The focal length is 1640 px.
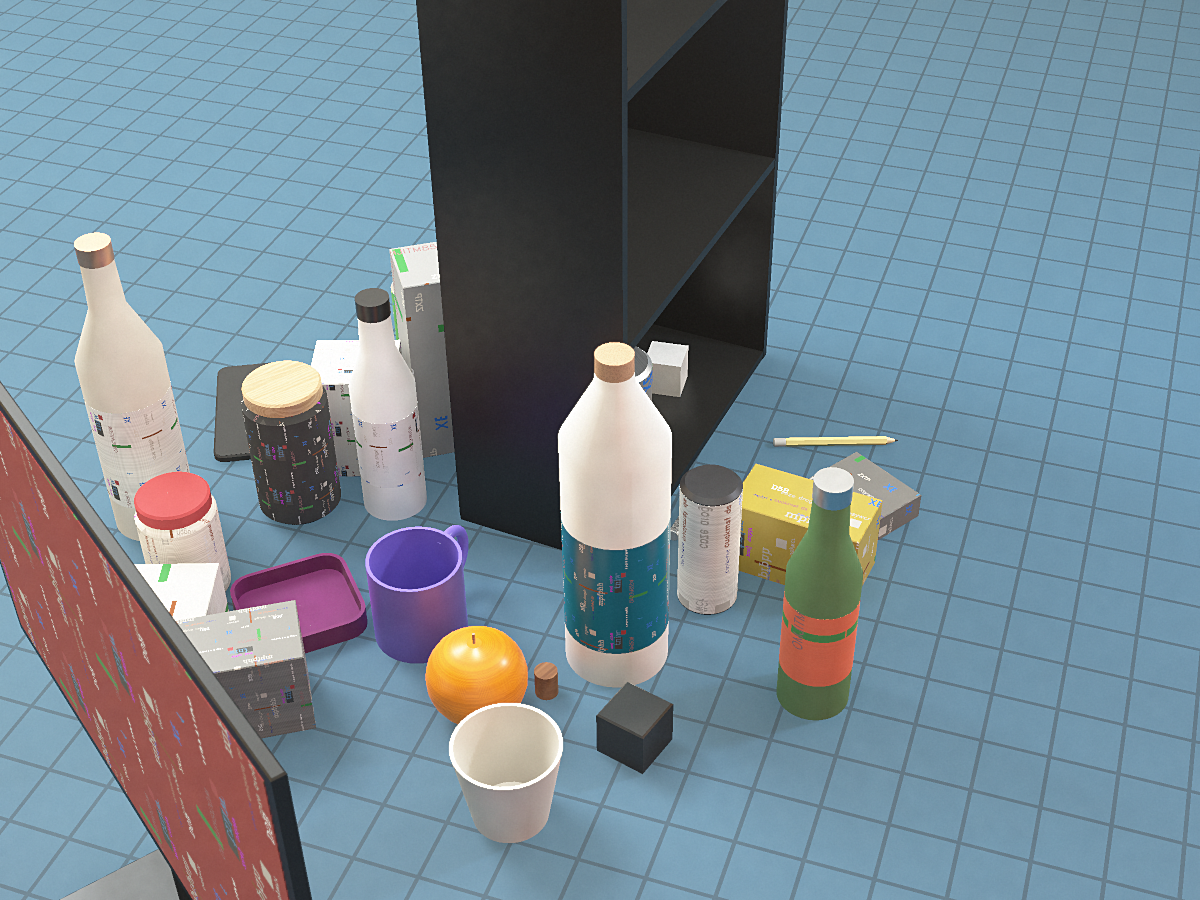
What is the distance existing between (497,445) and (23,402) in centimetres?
55.8

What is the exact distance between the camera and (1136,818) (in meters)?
1.26

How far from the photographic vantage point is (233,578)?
4.882ft

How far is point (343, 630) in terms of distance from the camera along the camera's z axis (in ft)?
4.64

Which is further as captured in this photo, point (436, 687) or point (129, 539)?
point (129, 539)

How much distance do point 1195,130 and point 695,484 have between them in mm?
1120

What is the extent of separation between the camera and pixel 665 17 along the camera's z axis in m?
1.31

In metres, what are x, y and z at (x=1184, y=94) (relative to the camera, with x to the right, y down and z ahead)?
(0.788, -0.479, 2.214)

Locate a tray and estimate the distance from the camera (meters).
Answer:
(315, 595), 1.465 meters

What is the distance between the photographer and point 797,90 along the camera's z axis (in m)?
2.24

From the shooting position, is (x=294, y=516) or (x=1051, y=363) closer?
(x=294, y=516)

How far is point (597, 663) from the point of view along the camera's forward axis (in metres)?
1.36

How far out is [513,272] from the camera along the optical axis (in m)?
1.34

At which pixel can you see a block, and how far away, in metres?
(634, 727), 1.284 metres

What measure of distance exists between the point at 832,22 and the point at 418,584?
131.2 cm

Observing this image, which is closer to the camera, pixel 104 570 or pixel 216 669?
pixel 104 570

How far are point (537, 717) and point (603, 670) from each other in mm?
124

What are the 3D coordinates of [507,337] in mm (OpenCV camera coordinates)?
(-78, -95, 1387)

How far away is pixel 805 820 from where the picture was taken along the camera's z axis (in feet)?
4.16
